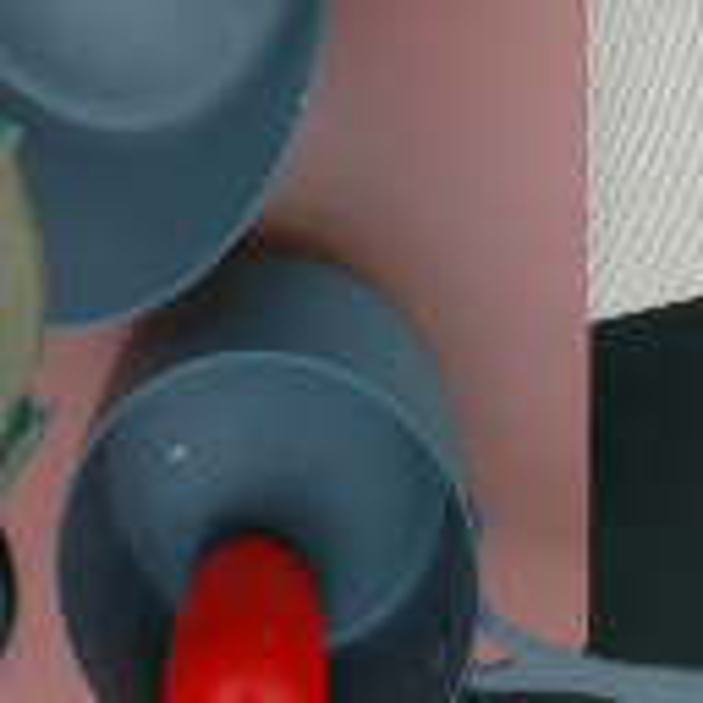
The z-distance from the camera to the tomato located at [255, 628] is 210 millimeters.
The Euclidean distance from the small grey pot located at [260, 497] to the point at [502, 546] measures 85 millimeters.
The small grey pot located at [260, 497] is at a depth of 228 millimeters.
The camera sees the point at [244, 332] at a depth of 170 millimeters.
The direct distance between the point at [244, 332] and the tomato located at [255, 628] works out to 79 millimeters.
From the viewpoint of this photo, the point at [74, 392] is 216 millimeters away.
Measured in 3D, the distance from the point at [167, 502] to the point at [513, 551] is 120 millimeters.
